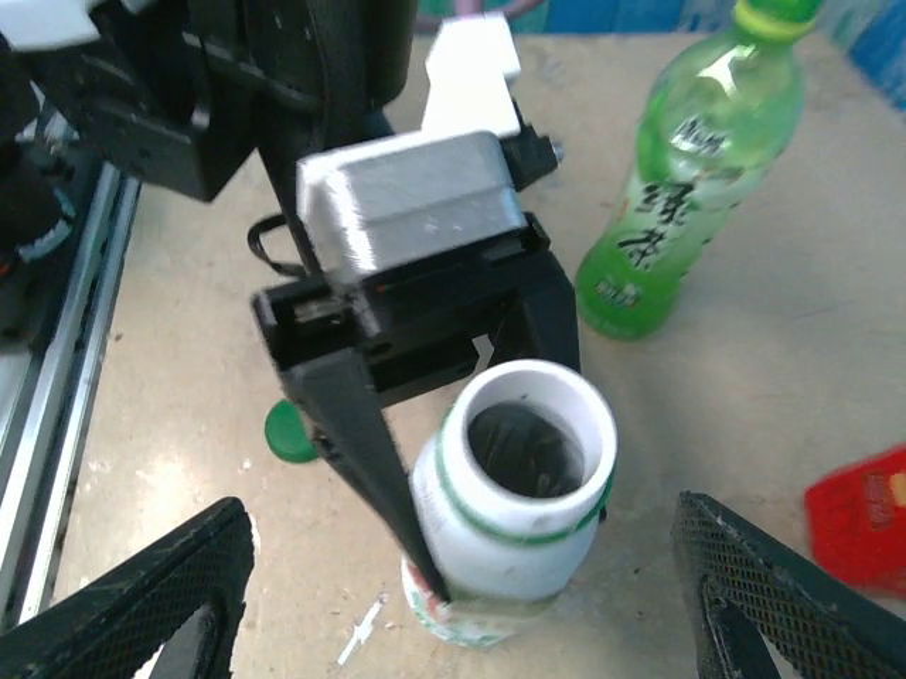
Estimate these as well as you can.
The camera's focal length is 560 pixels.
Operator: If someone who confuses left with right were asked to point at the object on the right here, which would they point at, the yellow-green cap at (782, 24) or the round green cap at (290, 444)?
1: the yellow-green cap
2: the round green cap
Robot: 2
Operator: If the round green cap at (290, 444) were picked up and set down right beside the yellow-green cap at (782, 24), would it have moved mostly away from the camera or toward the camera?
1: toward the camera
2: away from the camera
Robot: 1
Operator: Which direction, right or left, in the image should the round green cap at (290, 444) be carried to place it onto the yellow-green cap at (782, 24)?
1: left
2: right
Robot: 2
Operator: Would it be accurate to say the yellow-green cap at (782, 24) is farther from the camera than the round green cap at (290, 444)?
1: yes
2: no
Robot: 2
